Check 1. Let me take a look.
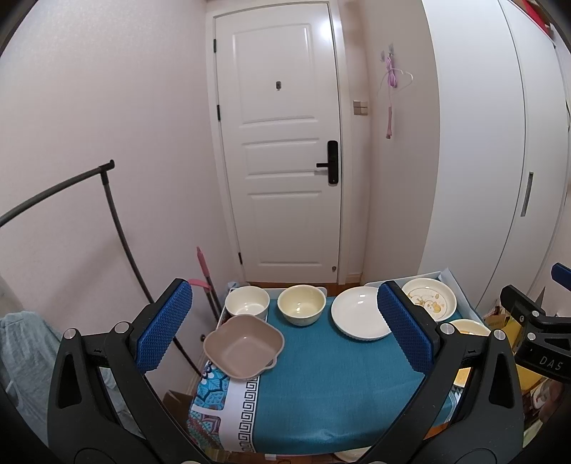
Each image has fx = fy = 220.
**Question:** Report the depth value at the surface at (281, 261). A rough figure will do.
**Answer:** 1570 mm

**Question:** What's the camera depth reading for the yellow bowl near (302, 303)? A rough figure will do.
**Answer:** 548 mm

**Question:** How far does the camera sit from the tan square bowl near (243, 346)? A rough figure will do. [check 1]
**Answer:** 449 mm

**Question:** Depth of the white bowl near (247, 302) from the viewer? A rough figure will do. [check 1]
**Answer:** 556 mm

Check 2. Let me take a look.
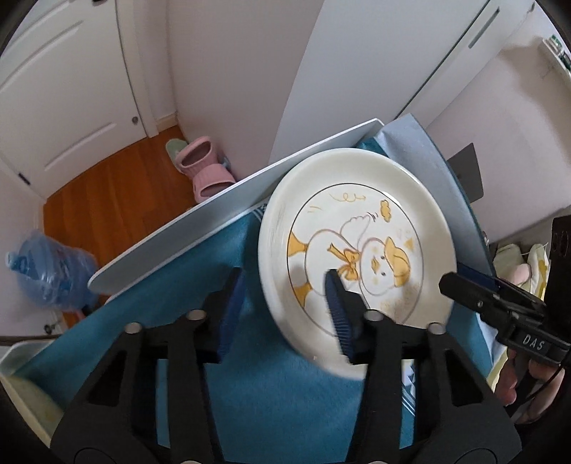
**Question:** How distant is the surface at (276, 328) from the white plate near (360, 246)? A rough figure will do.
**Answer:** 92 mm

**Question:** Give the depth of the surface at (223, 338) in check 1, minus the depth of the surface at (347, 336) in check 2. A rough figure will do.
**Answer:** 362 mm

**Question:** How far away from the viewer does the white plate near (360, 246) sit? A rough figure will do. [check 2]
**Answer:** 169 mm

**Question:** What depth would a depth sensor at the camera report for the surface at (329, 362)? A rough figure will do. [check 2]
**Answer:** 105 mm

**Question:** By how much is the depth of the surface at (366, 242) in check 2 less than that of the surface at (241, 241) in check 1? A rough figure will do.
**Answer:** 1340 mm

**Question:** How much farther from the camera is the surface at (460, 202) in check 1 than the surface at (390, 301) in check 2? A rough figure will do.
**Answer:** 382 mm

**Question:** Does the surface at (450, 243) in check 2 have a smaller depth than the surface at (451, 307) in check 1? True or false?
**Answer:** True

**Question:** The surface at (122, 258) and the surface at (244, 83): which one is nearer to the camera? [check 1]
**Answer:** The surface at (122, 258)

